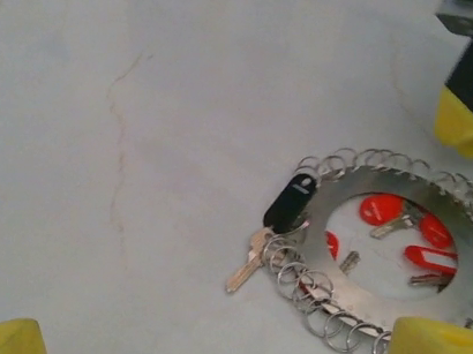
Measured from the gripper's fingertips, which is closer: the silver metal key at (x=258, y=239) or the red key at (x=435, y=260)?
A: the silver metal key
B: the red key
A: the silver metal key
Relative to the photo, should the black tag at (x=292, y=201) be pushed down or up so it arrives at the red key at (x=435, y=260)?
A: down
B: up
A: down
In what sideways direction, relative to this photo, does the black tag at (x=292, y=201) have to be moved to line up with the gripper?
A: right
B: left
B: left
